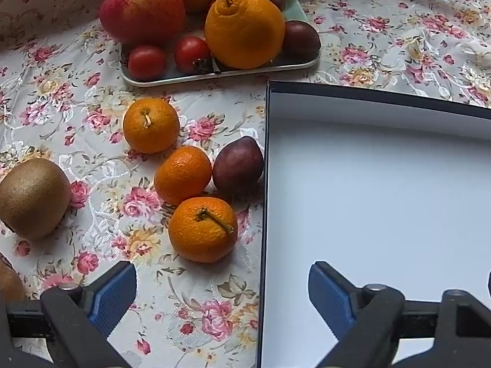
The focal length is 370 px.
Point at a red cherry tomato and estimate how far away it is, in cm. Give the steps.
Location: (192, 54)
Opposite edges: (174, 56), (210, 54)
Size in the image = √((210 − 174)² + (56 − 54)²) = 36 px
Real size ≈ 3.1 cm
Depth = focal length × real size ÷ size in the image = 370 × 3.1 ÷ 36 = 31.9 cm
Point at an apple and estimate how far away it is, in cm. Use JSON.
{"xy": [146, 10], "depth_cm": 27.9}
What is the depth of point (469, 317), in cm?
7.7
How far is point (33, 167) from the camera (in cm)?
23.2
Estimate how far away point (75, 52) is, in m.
0.34
